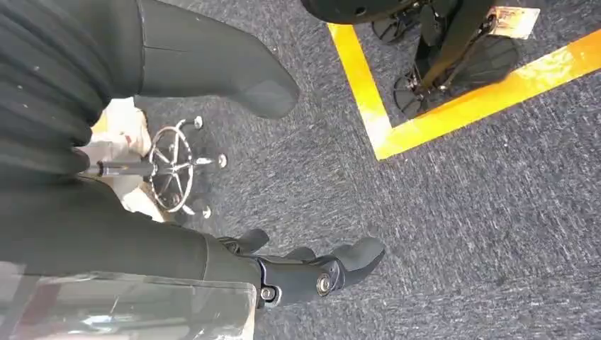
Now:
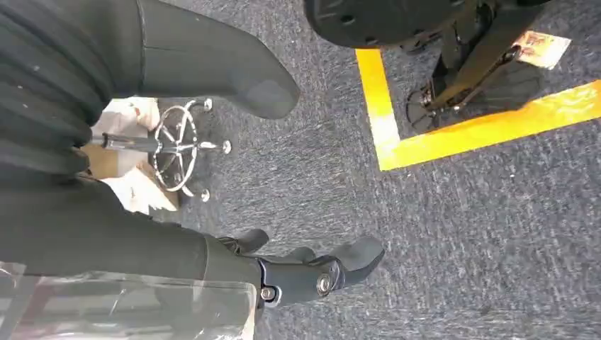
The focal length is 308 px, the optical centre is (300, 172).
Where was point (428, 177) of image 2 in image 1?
[425, 159]
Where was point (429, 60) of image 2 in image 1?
[409, 48]
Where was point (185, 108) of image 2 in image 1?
[176, 128]
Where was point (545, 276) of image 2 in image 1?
[553, 237]
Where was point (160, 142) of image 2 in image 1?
[155, 164]
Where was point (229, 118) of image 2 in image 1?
[221, 132]
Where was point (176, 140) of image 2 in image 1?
[170, 161]
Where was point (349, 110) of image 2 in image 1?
[338, 107]
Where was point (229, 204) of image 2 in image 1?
[232, 217]
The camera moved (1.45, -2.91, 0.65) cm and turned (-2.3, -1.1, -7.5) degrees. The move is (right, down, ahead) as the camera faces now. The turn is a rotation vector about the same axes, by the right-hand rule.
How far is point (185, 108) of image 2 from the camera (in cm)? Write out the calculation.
In image 1: (176, 128)
Lens distortion: small
With the camera's turn undone = (176, 128) rotated by (2.3, 1.1, 7.5) degrees = (189, 100)
Shift in y = 100 - 108 = -8 px, too small to triangulate
Estimated depth ≈ 114.9 cm
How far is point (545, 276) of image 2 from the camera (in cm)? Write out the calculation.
In image 1: (553, 237)
Lens distortion: small
With the camera's turn undone = (553, 237) rotated by (2.3, 1.1, 7.5) degrees = (550, 258)
Shift in y = 258 - 276 = -18 px
Pixels from centre = 258 - 172 = 86 px
Depth = (focal length * move down - pixels from centre * move ahead) / shift = (308 * (-2.91) - 86 * 0.65) / (-18) = (-896.28 - 55.9) / (-18) = -952.18 / (-18) = 52.9 cm
